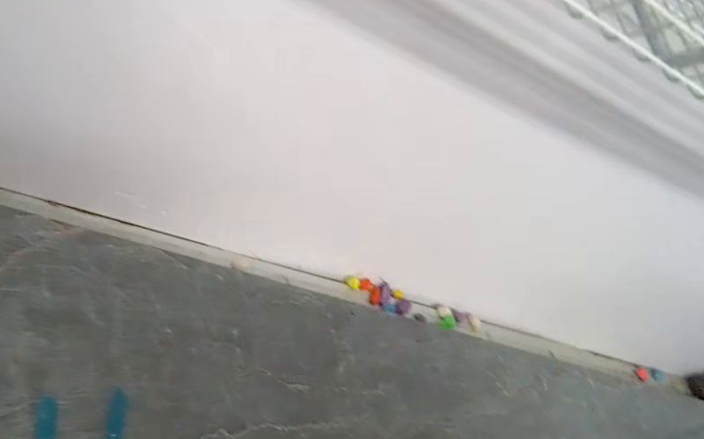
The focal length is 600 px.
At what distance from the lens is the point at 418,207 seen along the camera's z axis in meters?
0.43

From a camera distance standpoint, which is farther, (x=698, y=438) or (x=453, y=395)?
(x=698, y=438)

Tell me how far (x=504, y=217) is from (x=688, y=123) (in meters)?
0.12

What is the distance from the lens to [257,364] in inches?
14.02

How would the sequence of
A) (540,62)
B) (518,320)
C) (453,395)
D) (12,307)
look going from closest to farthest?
(12,307) < (540,62) < (453,395) < (518,320)

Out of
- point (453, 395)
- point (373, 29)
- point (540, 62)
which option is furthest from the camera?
point (453, 395)

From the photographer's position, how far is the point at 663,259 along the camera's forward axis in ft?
1.70

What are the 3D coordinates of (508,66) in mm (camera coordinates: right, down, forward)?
(85, -78, 361)

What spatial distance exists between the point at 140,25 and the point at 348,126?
0.13 m

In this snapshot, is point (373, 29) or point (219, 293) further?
point (219, 293)

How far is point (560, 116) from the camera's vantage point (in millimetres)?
392

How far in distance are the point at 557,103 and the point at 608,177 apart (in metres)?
0.08

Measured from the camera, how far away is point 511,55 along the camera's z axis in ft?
1.17

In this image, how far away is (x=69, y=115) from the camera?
33.4 cm

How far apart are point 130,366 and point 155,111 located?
0.14m

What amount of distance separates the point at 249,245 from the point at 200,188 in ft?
0.20

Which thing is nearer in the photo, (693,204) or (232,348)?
(232,348)

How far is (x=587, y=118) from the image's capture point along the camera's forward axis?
0.40 m

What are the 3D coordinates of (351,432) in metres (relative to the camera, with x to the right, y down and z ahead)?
(-0.001, 0.126, 0.368)

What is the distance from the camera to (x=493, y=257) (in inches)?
18.95

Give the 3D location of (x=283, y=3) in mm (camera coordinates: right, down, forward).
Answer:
(-37, -101, 317)

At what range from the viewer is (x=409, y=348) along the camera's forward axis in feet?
1.44

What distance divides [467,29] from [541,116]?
3.18 inches
